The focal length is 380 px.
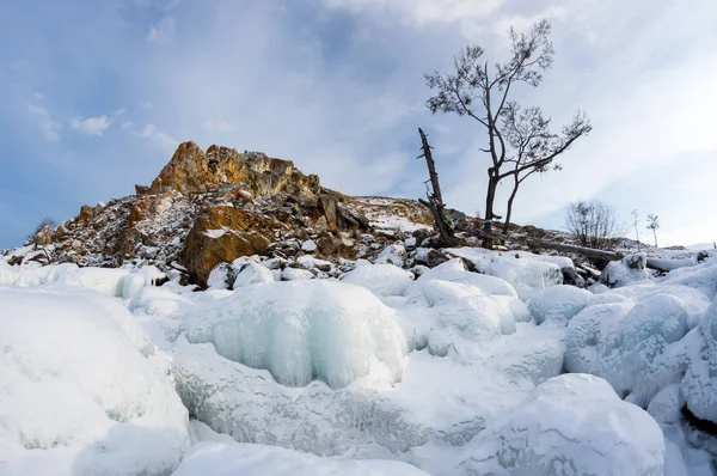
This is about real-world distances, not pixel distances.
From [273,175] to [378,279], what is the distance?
2255 cm

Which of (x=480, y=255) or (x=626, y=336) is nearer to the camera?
(x=626, y=336)

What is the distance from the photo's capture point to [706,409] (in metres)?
3.17

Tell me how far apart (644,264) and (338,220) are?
13052 millimetres

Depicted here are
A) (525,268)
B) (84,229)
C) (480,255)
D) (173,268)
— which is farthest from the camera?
(84,229)

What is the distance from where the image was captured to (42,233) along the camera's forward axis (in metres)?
20.6

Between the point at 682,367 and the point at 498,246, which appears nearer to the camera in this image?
the point at 682,367

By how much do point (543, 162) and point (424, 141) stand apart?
14.0 ft

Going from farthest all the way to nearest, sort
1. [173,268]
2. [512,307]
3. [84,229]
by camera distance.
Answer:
[84,229], [173,268], [512,307]

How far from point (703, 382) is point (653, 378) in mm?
565

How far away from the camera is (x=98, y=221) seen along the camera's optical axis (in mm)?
22188

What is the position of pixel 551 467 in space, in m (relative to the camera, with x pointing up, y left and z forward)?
(-1.55, -1.31, 2.55)

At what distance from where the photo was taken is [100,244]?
19.4 metres

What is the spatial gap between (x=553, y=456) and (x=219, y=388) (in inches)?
121

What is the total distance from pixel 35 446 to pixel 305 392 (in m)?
2.20

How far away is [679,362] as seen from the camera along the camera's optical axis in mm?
3693

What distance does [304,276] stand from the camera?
9.61m

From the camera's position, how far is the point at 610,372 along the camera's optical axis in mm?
4191

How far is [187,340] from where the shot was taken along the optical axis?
4.42 m

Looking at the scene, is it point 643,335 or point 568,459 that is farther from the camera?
point 643,335

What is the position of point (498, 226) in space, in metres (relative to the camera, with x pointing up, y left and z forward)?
(0.78, -9.68, 26.00)

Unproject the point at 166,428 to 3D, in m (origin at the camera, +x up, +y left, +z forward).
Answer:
(-1.44, 1.45, 2.85)

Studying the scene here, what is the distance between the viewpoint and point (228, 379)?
3.94 m
